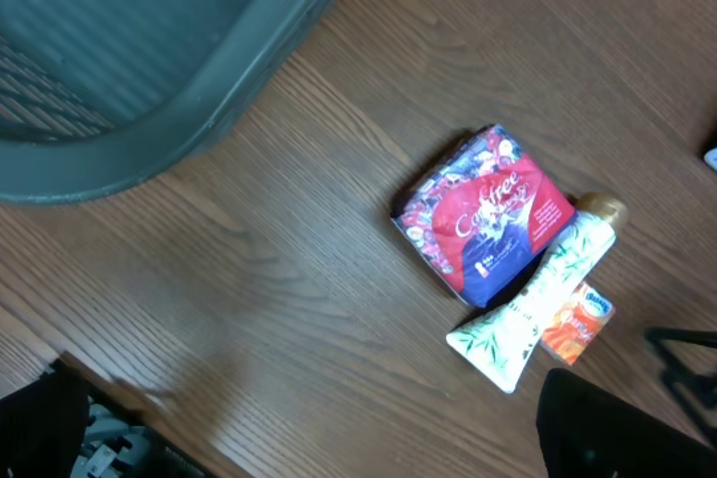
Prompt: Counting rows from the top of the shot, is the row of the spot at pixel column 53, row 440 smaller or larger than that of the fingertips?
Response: larger

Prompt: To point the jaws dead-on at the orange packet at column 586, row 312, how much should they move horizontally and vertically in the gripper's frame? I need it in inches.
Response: 10.9 to the right and 7.1 down

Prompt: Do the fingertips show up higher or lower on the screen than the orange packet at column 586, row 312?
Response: lower

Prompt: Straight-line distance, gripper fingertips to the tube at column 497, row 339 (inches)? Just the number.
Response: 14.2

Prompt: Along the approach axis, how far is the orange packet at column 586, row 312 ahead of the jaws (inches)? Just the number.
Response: 11.0

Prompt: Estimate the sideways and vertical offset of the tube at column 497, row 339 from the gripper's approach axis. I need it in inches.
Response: 7.0 to the right and 7.4 down

